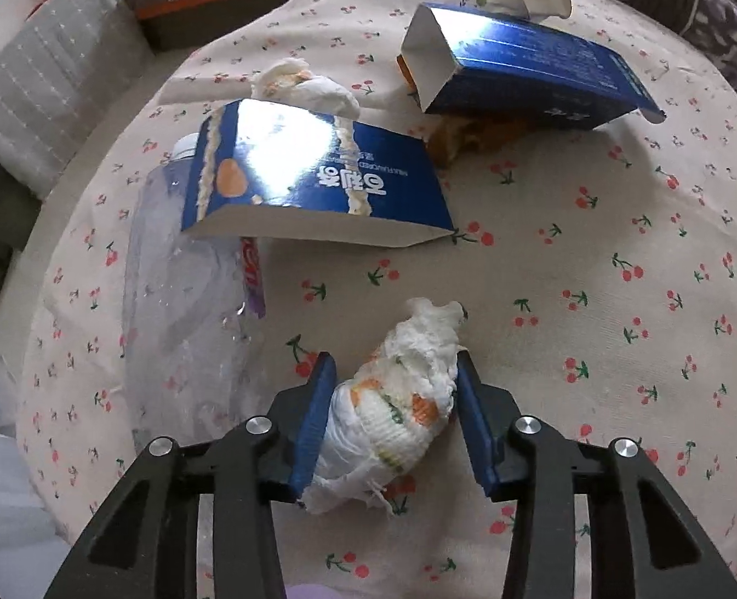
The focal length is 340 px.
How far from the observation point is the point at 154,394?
0.140 metres

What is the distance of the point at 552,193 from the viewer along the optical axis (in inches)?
5.51

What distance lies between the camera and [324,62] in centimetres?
18.7

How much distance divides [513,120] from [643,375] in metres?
0.135

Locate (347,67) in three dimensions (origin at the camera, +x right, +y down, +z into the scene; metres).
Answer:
(-0.017, -0.149, 0.182)

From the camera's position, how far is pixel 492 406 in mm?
87

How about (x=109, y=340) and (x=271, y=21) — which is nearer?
(x=109, y=340)

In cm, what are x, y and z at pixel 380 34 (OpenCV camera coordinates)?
(0.4, -19.0, 18.8)

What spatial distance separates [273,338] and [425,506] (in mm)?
92

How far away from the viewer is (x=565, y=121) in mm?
134

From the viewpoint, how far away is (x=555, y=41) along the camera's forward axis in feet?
0.341

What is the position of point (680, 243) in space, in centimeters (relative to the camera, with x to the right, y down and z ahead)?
(16.4, -2.7, 12.0)

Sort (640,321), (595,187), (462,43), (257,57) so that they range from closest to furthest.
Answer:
(462,43) → (640,321) → (595,187) → (257,57)

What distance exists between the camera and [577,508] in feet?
0.327

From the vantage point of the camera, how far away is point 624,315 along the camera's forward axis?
11.8cm

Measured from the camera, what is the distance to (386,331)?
0.440 feet

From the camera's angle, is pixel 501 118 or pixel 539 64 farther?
pixel 501 118

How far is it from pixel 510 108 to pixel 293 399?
143 mm

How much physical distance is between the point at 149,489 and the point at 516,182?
180mm

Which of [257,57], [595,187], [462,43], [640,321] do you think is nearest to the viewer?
[462,43]

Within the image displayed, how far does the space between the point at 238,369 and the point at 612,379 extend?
160 mm

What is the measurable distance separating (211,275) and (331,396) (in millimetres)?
86

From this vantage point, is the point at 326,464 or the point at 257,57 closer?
the point at 326,464
